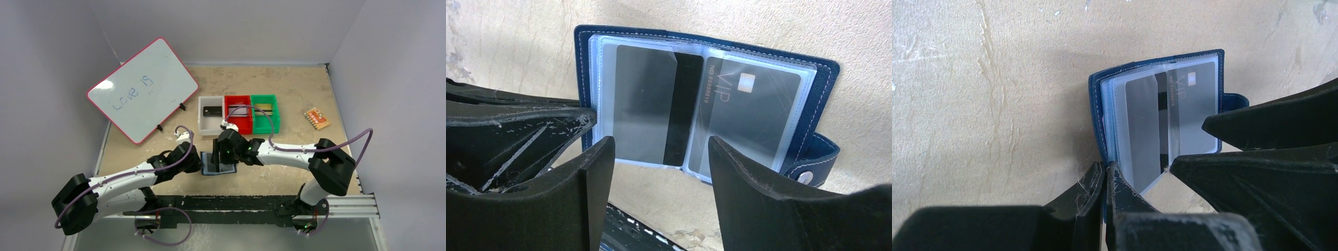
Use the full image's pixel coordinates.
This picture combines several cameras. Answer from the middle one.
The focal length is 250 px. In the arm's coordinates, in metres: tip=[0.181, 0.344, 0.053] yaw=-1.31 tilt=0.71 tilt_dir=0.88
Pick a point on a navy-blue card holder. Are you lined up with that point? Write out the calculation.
Navy-blue card holder: pixel (825, 81)
Going straight down, the gripper lands at: (680, 125)
Offset right in the image ≈ 0.080 m
Offset up in the image ≈ 0.037 m
Image right, in the arm's axes = (cos(yaw), sin(yaw)) = (cos(-1.31), sin(-1.31)) = (0.258, -0.966)
Image up, in the arm's axes = (-sin(yaw), cos(yaw)) = (0.966, 0.258)
Move = offset right × image right + offset up × image up = 0.080 × (0.258, -0.966) + 0.037 × (0.966, 0.258) = (0.056, -0.068) m
Target = tip + move = (0.181, 0.344) + (0.056, -0.068) = (0.237, 0.276) m
Distance to move = √(0.056² + (-0.068)²) = 0.088 m
Lined up (within 0.02 m)? 0.088 ≥ 0.02, so no
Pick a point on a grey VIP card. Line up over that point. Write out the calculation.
Grey VIP card: pixel (753, 111)
Going straight down, the gripper lands at: (680, 125)
Offset right in the image ≈ 0.046 m
Offset up in the image ≈ 0.016 m
Image right, in the arm's axes = (cos(yaw), sin(yaw)) = (cos(-1.31), sin(-1.31)) = (0.258, -0.966)
Image up, in the arm's axes = (-sin(yaw), cos(yaw)) = (0.966, 0.258)
Move = offset right × image right + offset up × image up = 0.046 × (0.258, -0.966) + 0.016 × (0.966, 0.258) = (0.027, -0.040) m
Target = tip + move = (0.181, 0.344) + (0.027, -0.040) = (0.208, 0.304) m
Distance to move = √(0.027² + (-0.040)²) = 0.048 m
Lined up before moving (within 0.02 m)? 0.048 ≥ 0.02, so no
